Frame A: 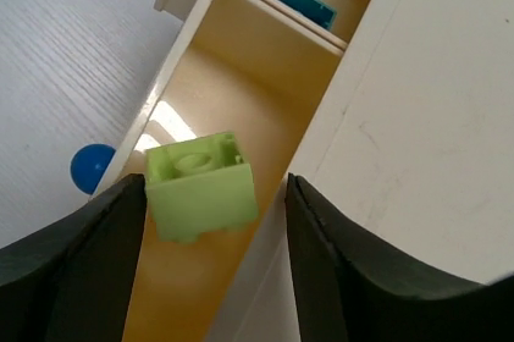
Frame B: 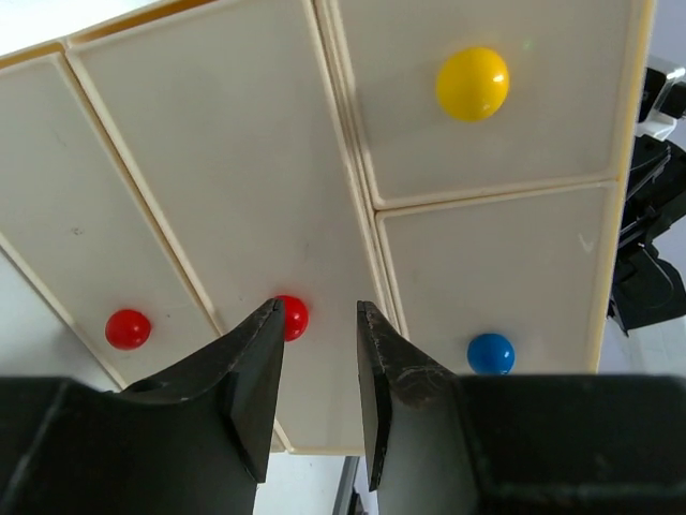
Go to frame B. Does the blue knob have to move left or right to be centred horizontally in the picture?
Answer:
Left.
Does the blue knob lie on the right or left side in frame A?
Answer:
Left.
